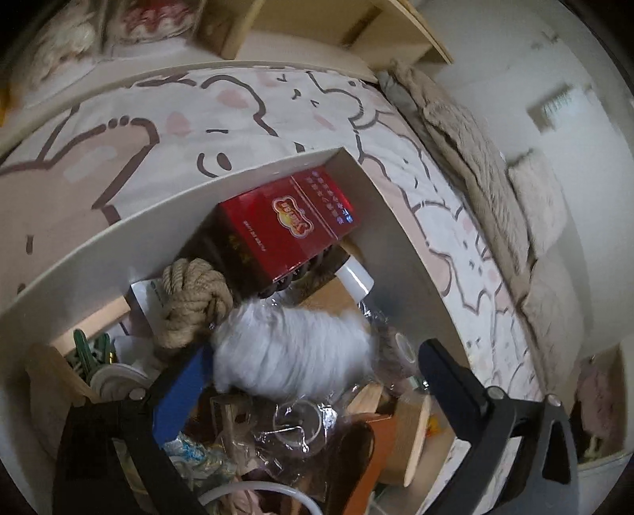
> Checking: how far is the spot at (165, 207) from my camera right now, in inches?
3.5 in
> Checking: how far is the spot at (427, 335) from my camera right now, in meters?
0.214 m
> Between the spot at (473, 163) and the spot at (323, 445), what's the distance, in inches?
32.4 in
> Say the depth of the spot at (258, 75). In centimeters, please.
30.2 cm
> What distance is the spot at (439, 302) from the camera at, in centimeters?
19.3 cm
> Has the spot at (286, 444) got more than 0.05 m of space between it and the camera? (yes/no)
yes
